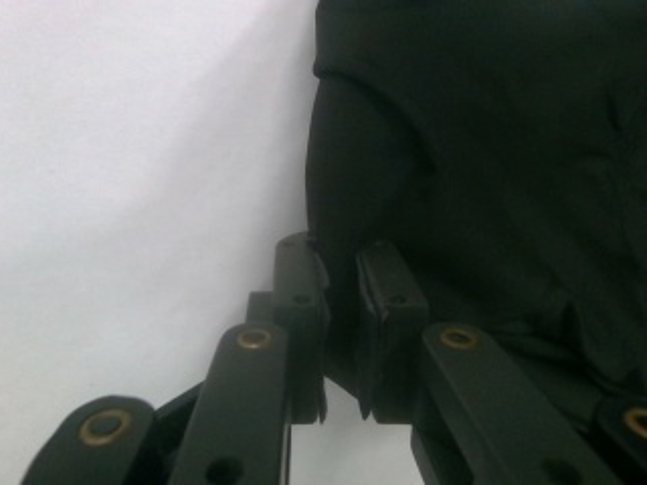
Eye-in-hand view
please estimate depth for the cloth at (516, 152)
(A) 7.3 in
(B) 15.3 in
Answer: A
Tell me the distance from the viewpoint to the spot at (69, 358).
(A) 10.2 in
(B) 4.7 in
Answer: B
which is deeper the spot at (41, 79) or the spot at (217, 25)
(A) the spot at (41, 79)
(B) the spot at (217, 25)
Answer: B
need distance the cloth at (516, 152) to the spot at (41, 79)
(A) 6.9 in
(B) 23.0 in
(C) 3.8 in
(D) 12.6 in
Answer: A
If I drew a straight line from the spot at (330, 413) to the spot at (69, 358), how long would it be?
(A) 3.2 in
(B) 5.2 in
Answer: A
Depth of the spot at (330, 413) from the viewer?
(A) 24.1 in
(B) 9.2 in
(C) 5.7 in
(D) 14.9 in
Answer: C
